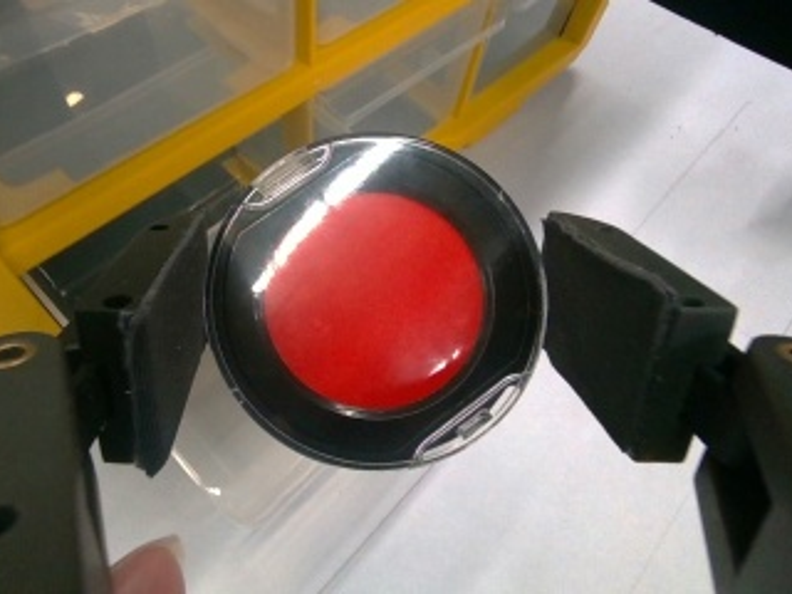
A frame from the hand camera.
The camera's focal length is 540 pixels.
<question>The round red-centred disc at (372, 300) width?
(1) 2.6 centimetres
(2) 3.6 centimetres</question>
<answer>(2)</answer>
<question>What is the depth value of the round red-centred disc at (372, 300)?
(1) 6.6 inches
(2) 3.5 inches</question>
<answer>(2)</answer>
